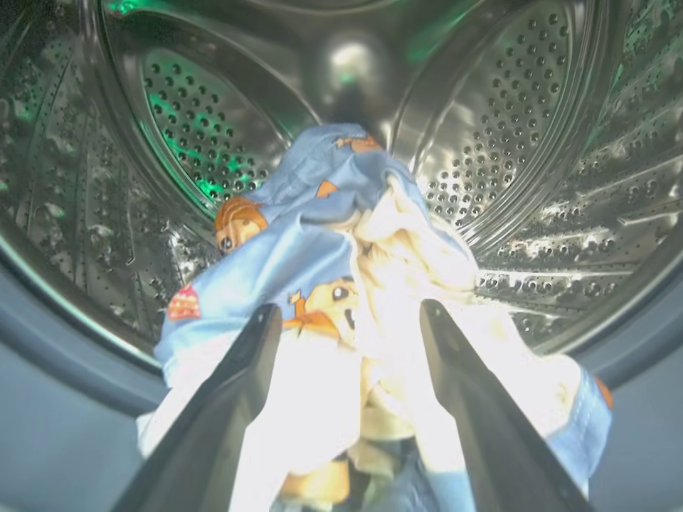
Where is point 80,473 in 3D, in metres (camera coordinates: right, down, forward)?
(-0.093, 0.078, 0.126)

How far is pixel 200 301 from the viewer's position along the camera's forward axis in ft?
0.44

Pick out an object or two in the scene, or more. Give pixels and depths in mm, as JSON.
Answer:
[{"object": "clothes", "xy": [332, 248], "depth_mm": 136}]

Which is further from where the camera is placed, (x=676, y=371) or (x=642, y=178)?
(x=642, y=178)

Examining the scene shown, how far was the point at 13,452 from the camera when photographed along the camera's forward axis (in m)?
0.11

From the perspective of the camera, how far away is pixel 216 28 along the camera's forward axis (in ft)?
1.05

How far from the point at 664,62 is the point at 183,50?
1.396 ft

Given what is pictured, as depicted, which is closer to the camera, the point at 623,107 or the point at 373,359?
the point at 373,359

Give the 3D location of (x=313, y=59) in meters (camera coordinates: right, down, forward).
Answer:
(-0.028, -0.194, 0.340)

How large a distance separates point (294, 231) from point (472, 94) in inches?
12.73

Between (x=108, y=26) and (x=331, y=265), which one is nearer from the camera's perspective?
(x=331, y=265)

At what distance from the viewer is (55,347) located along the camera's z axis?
153mm

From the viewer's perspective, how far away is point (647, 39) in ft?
0.85

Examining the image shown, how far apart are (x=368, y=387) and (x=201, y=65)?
14.40 inches

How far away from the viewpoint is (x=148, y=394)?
17.4 cm

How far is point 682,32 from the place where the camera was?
234 mm

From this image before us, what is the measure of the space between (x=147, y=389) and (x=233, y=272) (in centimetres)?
9.0

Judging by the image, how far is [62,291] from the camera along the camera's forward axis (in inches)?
6.78
